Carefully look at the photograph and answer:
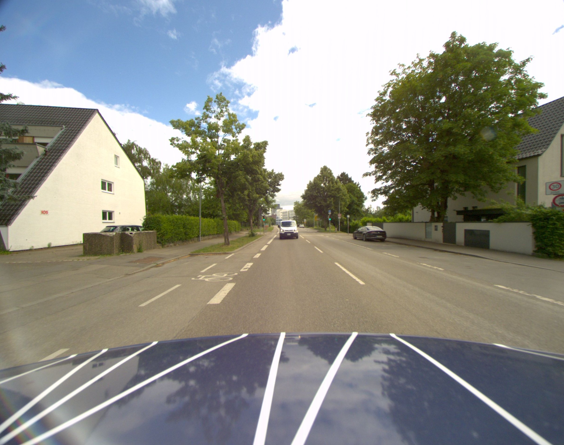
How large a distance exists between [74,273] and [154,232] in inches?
213

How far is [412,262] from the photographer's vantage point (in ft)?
30.3

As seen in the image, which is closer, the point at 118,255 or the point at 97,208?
the point at 118,255

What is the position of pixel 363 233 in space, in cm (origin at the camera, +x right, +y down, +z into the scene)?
(771, 102, 2004)

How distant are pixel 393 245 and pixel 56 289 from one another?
1844cm

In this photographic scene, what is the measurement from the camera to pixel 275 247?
15.5 metres

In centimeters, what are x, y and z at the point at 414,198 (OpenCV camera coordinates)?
(1062, -193, 1703)

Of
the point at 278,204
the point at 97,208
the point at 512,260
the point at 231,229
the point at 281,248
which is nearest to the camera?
the point at 512,260

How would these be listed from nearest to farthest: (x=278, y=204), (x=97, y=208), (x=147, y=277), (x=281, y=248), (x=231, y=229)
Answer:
1. (x=147, y=277)
2. (x=281, y=248)
3. (x=97, y=208)
4. (x=231, y=229)
5. (x=278, y=204)

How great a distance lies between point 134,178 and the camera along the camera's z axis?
24.1m

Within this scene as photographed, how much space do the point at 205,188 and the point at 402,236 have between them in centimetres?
2845

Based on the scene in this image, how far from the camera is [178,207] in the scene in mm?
35652

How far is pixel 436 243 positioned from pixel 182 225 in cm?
1946

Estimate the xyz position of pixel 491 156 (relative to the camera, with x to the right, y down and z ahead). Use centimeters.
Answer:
(1185, -373, 1203)

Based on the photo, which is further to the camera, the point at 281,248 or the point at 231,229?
the point at 231,229

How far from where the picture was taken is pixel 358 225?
4432cm

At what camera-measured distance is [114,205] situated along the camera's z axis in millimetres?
20527

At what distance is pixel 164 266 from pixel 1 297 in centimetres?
440

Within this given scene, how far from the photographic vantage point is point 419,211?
25.2 meters

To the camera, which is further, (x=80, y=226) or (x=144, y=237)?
(x=80, y=226)

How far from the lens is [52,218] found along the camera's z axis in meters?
14.3

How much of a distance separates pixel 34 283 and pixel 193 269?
4.35 metres

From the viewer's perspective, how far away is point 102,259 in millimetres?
9905
